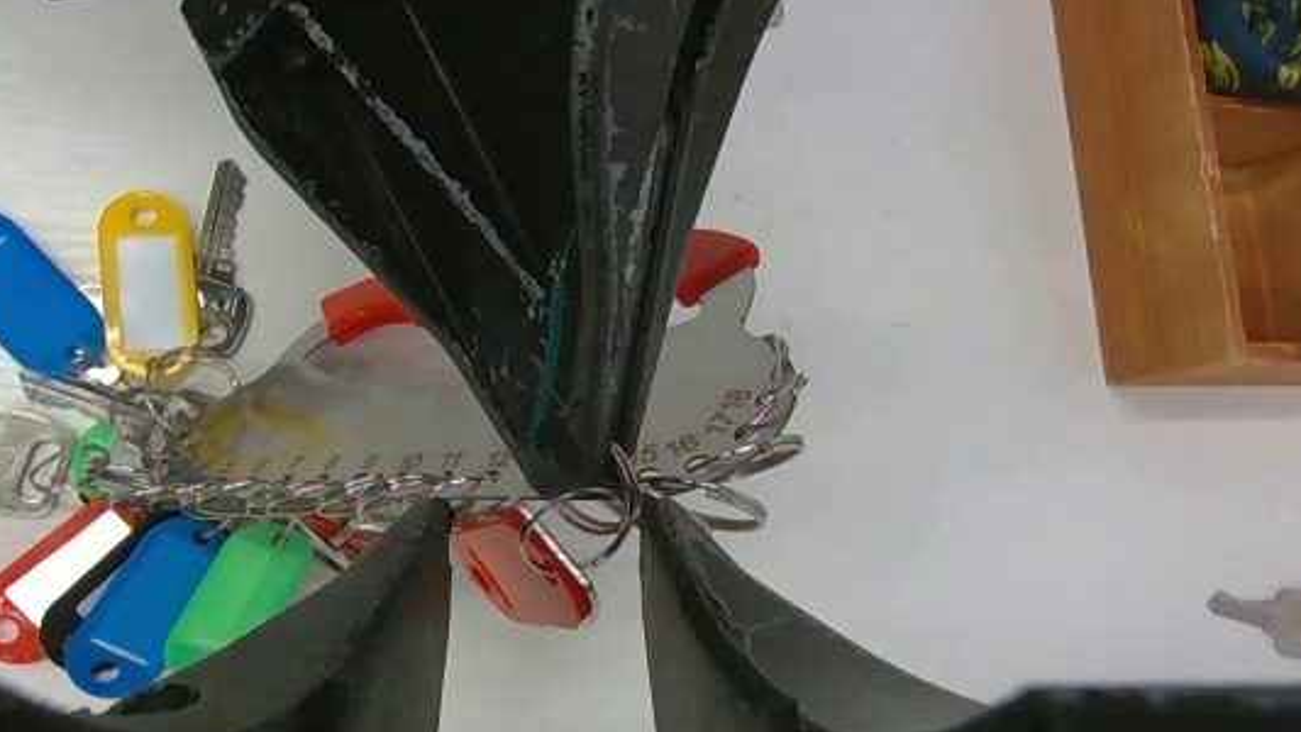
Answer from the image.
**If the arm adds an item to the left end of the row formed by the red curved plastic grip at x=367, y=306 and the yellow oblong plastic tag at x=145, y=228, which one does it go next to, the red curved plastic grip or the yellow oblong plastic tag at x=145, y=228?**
the yellow oblong plastic tag

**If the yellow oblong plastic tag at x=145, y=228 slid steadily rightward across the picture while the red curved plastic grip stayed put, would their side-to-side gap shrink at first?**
yes

